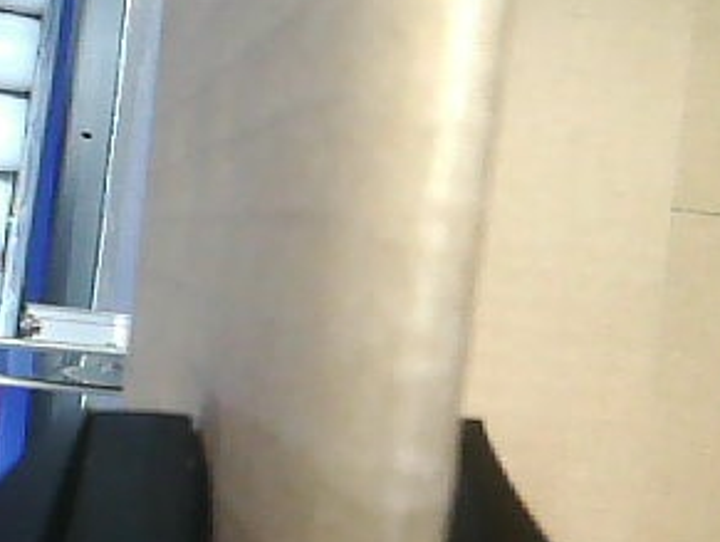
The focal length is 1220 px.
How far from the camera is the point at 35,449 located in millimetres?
110

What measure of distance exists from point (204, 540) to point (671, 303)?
266 mm

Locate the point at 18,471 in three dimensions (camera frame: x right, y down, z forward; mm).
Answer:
(-30, 17, 105)

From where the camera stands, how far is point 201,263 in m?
0.125

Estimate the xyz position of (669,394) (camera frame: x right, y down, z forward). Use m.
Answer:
(0.084, 0.034, 0.349)

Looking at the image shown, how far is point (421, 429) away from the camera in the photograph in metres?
0.079

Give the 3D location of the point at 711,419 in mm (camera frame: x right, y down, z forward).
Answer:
(97, 41, 353)

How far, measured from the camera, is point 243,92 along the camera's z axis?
11.2 cm

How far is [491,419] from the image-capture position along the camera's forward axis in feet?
1.077

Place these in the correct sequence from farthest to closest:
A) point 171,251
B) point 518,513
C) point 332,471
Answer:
point 171,251, point 518,513, point 332,471

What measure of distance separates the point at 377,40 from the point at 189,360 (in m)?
0.055

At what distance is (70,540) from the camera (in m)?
0.096

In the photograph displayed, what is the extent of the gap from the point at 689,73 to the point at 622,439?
0.103m

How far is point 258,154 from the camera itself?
4.10 inches

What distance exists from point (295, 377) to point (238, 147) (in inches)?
1.20

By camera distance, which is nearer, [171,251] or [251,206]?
[251,206]

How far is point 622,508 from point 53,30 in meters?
0.312

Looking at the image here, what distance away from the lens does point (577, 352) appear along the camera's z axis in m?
0.338

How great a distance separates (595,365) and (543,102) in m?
0.072

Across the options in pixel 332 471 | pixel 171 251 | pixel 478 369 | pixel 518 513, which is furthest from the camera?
pixel 478 369

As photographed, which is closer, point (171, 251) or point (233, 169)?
point (233, 169)

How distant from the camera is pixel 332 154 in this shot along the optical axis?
0.085 metres

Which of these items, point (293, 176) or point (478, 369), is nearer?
point (293, 176)
